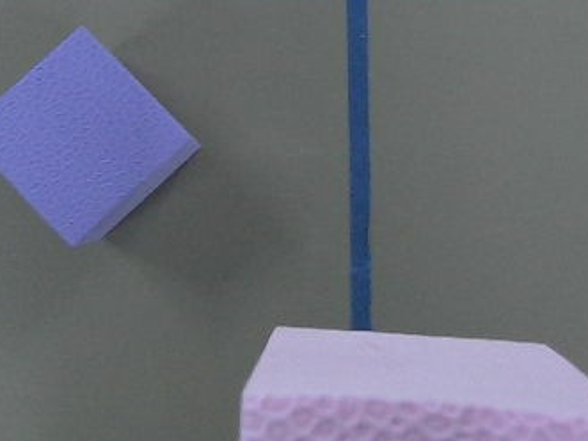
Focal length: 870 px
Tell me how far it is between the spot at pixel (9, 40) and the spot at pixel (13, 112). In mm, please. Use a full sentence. The segment joining the spot at pixel (9, 40) and the spot at pixel (13, 112) has a length of 76 mm.
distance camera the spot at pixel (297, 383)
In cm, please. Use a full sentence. From the viewpoint of this photo, the spot at pixel (297, 383) is 12.7 cm away.
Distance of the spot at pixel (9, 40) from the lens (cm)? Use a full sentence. From the viewpoint of this photo, the spot at pixel (9, 40) is 40.9 cm away.
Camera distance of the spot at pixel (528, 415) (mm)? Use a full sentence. The spot at pixel (528, 415) sits 120 mm from the camera.
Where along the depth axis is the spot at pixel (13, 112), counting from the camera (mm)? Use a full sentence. In this image, the depth of the spot at pixel (13, 112) is roughly 348 mm.
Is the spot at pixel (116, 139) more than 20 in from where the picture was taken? no
